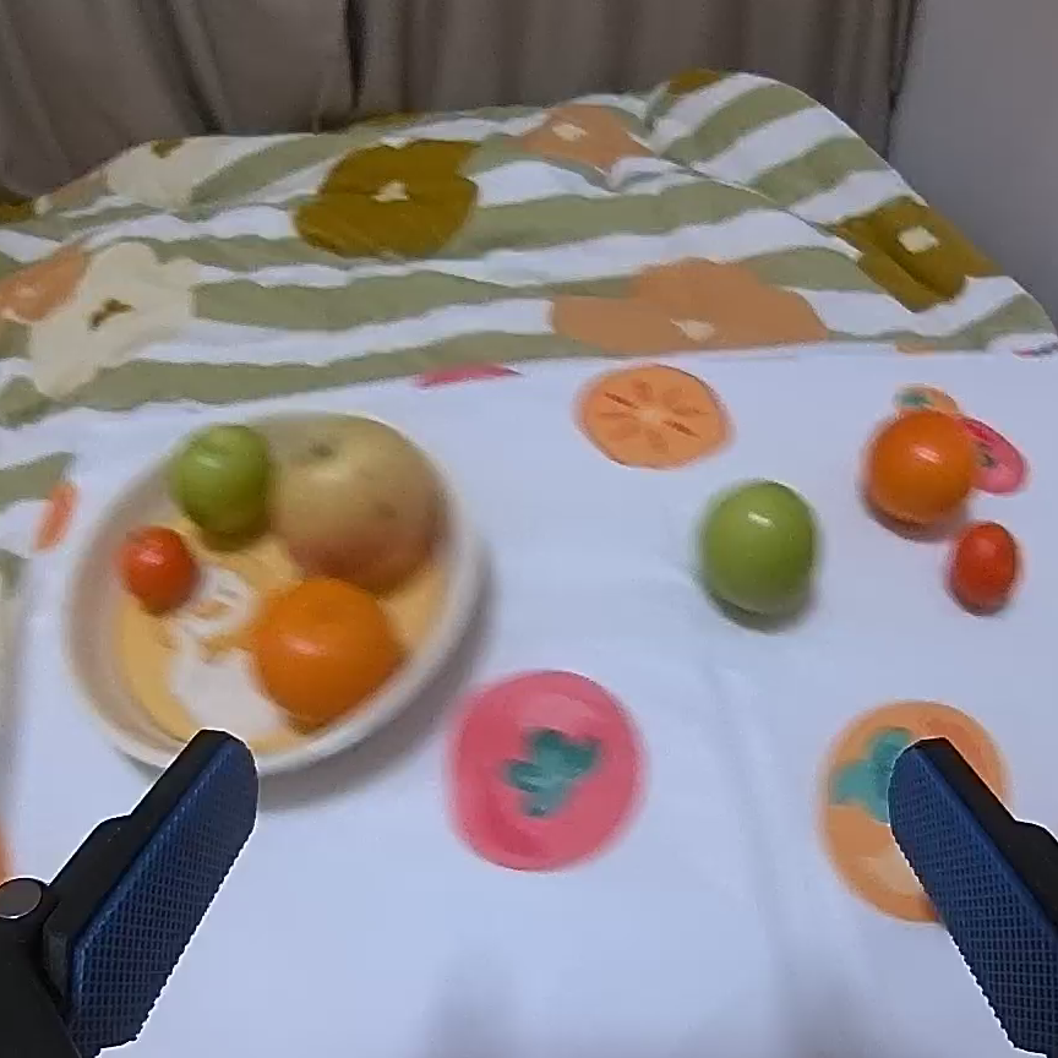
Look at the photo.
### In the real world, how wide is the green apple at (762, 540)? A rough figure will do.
About 5 cm, judging by the image.

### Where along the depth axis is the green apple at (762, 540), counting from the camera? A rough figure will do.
The green apple at (762, 540) sits about 30 cm away.

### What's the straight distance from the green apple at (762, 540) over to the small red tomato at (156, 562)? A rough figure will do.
My estimate is 26 cm.

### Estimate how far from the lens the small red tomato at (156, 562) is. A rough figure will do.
Maybe 30 cm.

